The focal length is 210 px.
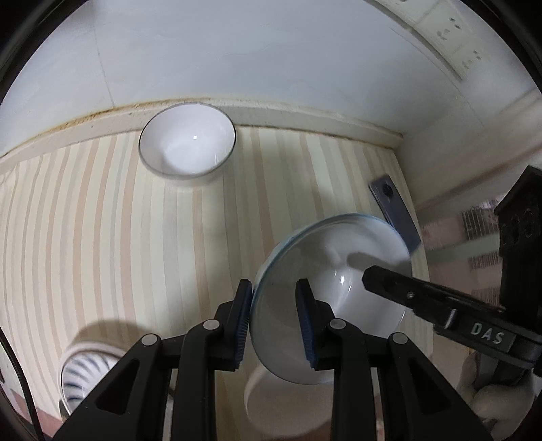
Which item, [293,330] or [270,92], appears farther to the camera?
[270,92]

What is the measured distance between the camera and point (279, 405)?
0.199 metres

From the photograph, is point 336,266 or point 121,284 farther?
point 121,284

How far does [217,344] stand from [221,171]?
0.774ft

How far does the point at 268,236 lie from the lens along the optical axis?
0.858ft

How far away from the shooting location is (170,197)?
9.34 inches

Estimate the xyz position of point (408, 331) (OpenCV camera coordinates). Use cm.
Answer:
(26.0, 19.0, 29.3)

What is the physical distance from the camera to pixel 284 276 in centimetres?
15.3

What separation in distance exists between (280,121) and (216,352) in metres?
0.326

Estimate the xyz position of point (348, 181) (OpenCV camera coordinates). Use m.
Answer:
(0.130, -0.082, 0.326)

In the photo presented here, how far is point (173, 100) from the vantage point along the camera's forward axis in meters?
0.228

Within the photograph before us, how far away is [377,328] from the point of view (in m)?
0.132

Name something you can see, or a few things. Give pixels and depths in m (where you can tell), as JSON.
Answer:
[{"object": "striped countertop", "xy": [101, 237], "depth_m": 0.197}, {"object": "white wall socket panel", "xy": [454, 37]}]

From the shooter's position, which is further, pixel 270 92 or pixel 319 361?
pixel 270 92

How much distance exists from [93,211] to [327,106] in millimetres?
387

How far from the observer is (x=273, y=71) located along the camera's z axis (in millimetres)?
215

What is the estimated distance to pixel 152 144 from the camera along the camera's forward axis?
21.3 cm

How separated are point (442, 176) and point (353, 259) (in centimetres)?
36.6
